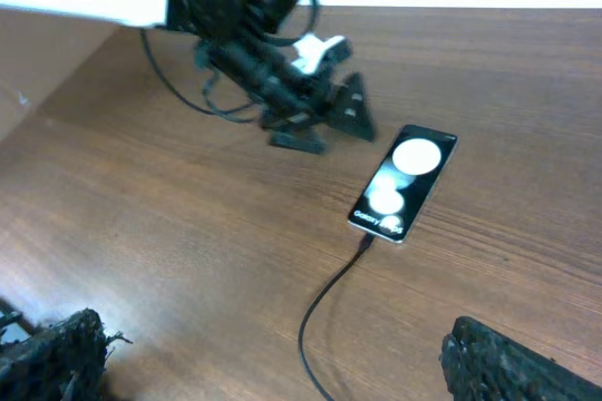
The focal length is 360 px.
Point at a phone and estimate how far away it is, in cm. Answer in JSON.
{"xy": [397, 191], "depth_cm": 43.9}
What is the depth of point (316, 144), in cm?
49.5
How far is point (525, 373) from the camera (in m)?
0.067
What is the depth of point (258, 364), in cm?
37.7
